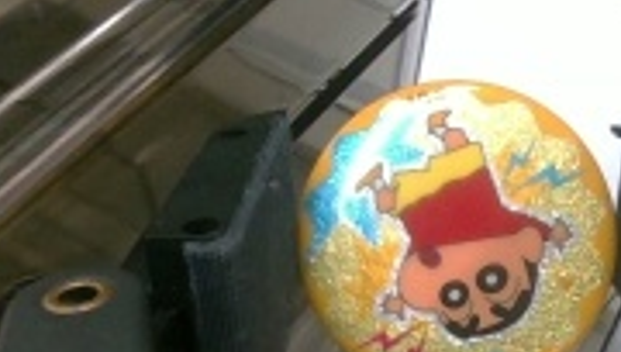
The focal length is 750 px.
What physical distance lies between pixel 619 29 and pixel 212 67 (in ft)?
0.67

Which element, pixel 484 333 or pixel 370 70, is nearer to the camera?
pixel 484 333

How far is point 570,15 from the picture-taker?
0.26m

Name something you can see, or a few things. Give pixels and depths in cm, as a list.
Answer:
- round orange ball [460,236]: 9.0 cm

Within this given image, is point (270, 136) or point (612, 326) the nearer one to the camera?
point (270, 136)

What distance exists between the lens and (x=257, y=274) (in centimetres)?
8.4

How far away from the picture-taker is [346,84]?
0.14m

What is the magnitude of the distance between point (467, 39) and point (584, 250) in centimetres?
17.4

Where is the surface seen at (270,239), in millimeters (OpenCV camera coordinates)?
(-4, 8, 91)

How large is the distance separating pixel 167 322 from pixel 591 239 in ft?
0.17

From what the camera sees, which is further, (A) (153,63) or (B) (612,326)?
(B) (612,326)

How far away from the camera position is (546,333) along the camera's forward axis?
8.9 cm

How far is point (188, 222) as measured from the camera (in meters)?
0.08

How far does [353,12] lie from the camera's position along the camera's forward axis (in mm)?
135

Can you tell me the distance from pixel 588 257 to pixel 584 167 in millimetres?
12

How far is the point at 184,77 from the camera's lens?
98 millimetres

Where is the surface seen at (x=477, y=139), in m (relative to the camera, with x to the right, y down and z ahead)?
(0.021, -0.005, 0.093)

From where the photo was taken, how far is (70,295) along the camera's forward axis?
0.08 meters
